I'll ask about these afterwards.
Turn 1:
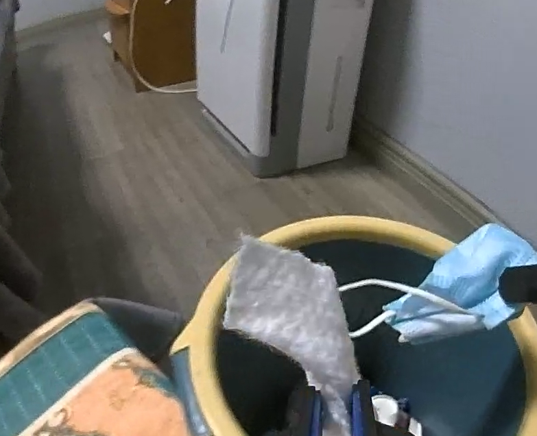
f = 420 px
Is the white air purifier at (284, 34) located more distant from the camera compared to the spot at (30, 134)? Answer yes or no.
no
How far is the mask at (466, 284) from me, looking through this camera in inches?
7.6 inches
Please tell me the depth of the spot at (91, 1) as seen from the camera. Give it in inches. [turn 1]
94.3 inches
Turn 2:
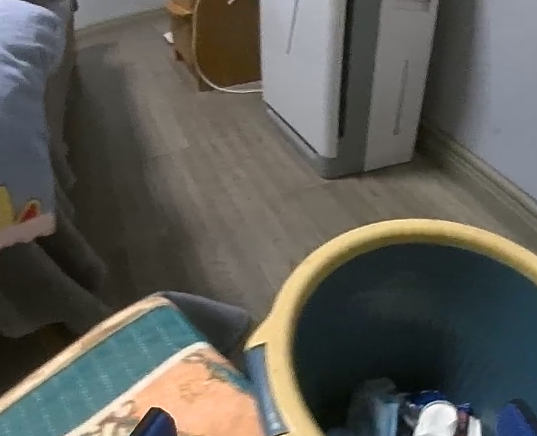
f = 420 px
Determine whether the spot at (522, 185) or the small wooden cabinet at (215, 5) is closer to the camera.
the spot at (522, 185)
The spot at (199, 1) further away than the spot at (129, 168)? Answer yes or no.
yes
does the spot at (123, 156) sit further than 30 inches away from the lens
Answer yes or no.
yes
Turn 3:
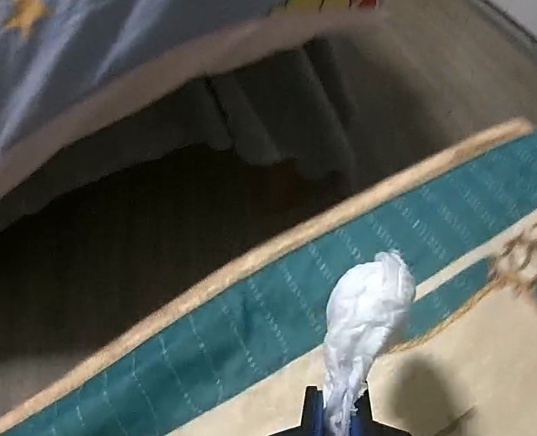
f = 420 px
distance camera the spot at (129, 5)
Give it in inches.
10.5 inches
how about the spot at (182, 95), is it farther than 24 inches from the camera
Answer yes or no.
no
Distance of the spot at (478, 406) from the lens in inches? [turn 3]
6.2 inches
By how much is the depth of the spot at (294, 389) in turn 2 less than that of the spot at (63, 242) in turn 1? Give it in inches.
19.8 inches
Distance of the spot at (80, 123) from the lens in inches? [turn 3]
12.9 inches
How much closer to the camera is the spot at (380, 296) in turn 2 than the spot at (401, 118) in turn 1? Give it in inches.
19.3 inches
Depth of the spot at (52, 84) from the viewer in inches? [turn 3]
11.7 inches
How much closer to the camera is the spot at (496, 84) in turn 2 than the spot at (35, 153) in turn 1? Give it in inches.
12.2 inches
